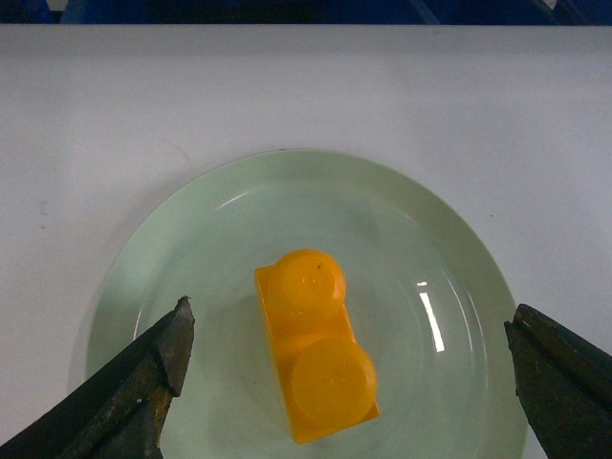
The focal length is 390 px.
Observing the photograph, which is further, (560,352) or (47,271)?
(47,271)

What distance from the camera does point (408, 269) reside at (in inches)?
7.71

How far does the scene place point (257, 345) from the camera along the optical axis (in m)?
0.172

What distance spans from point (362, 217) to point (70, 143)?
160 mm

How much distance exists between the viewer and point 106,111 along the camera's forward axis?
21.6 cm

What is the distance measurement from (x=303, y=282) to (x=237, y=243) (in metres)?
0.071

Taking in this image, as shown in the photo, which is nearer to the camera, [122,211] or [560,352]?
[560,352]

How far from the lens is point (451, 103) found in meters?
0.256

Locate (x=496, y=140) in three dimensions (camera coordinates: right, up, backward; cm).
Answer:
(11.8, 6.4, -24.9)

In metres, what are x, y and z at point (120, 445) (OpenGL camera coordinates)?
(-0.036, -0.039, -0.072)

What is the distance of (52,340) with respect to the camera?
0.543 ft

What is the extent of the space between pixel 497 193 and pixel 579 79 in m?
0.140

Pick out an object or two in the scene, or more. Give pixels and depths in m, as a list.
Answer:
- yellow block (316, 348): 0.122 m

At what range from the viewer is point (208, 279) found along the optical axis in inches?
7.10

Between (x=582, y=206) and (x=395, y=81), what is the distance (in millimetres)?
141

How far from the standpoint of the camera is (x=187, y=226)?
18.3cm

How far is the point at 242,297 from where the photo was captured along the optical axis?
180mm
